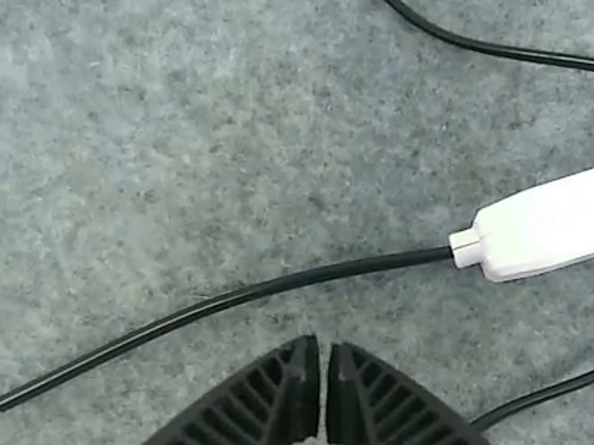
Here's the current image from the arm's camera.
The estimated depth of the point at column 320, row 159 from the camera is 7 inches.
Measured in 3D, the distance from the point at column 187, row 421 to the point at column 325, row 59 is 5 inches.
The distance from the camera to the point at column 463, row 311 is 7 inches.
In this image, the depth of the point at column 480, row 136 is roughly 7 inches.
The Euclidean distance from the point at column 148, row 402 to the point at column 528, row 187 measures 5 inches.
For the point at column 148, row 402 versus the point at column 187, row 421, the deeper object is the point at column 148, row 402.
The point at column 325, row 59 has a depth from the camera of 8 inches.
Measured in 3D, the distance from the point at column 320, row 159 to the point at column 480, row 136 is 2 inches.
